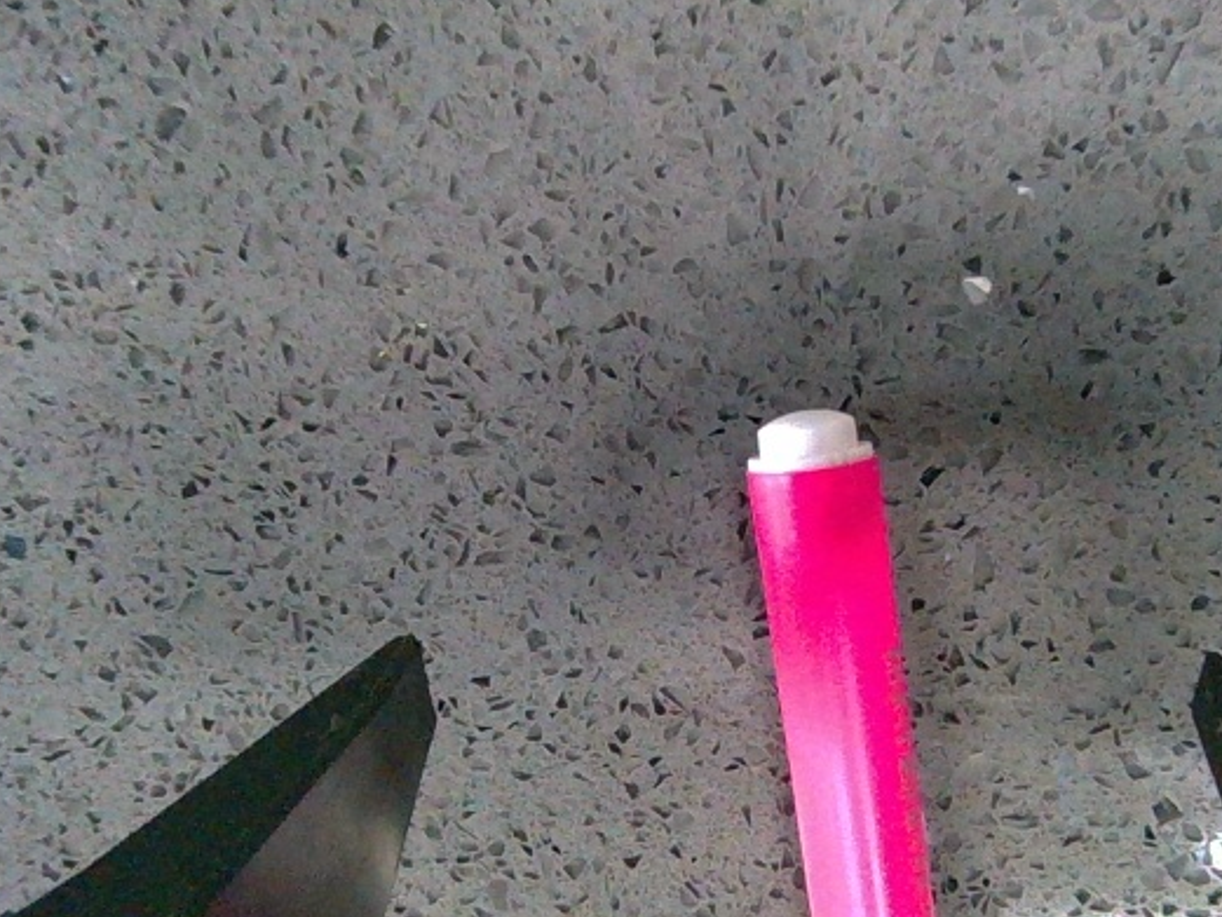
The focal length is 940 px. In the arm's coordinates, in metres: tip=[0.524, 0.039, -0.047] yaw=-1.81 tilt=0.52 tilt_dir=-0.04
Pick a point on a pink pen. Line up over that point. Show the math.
Pink pen: at (843, 707)
Where the gripper would land: (796, 654)
Gap right in the picture ≈ 0.006 m
Gap up in the picture ≈ -0.006 m
Picture right, in the arm's axes = (cos(yaw), sin(yaw)) = (cos(-1.81), sin(-1.81)) = (-0.237, -0.972)
Picture up, in the arm's axes = (-sin(yaw), cos(yaw)) = (0.972, -0.237)
Move = gap right · picture right + gap up · picture up = 0.006 · (-0.237, -0.972) + (-0.006) · (0.972, -0.237) = (-0.007, -0.004) m
Target = tip + move = (0.524, 0.039) + (-0.007, -0.004) = (0.517, 0.035) m
Distance to move = √((-0.007)² + (-0.004)²) = 0.008 m
Already lined up (within 0.02 m)? 0.008 < 0.02, so yes
